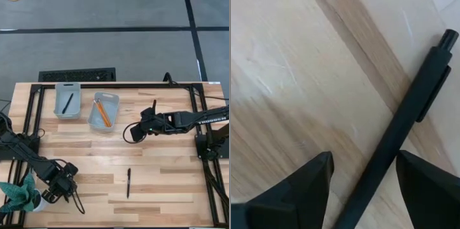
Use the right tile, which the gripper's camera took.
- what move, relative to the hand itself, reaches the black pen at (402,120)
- right: 1.9cm, up: 2.1cm, back: 0.1cm
